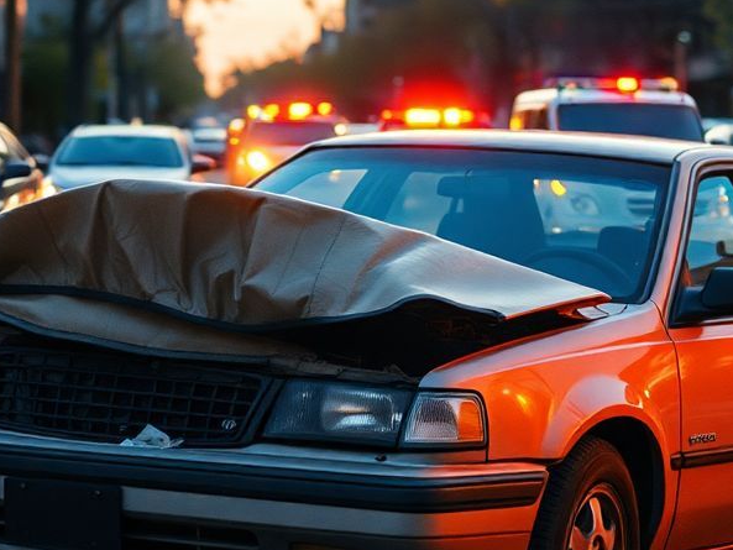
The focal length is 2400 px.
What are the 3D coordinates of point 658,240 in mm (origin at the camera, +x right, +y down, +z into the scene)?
(811, -97, 6663)

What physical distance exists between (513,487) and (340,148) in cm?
210

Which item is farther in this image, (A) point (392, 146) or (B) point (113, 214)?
(A) point (392, 146)

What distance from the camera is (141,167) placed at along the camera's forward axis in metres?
28.2

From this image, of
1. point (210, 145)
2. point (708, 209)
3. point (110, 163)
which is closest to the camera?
point (708, 209)

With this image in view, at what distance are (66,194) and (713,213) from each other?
6.38 ft

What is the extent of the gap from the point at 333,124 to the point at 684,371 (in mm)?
26811

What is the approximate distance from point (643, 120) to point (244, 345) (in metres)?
17.7

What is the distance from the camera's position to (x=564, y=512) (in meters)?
5.85

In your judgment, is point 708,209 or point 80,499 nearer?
point 80,499

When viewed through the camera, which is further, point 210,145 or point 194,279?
point 210,145

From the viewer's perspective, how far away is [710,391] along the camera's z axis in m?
6.53

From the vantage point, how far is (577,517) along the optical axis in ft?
19.7

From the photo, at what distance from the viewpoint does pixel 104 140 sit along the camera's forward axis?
95.9ft

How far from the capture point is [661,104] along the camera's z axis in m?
23.4

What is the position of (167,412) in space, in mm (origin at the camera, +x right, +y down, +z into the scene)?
(-481, 332, 5837)

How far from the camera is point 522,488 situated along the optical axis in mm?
5687

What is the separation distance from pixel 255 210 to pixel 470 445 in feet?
2.92

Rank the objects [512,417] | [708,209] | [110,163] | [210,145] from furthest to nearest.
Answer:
1. [210,145]
2. [110,163]
3. [708,209]
4. [512,417]

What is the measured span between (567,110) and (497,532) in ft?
58.9

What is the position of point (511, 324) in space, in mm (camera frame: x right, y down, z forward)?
(358, 122, 5950)

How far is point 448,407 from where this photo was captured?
5.59 metres

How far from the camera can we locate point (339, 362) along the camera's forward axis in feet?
18.9
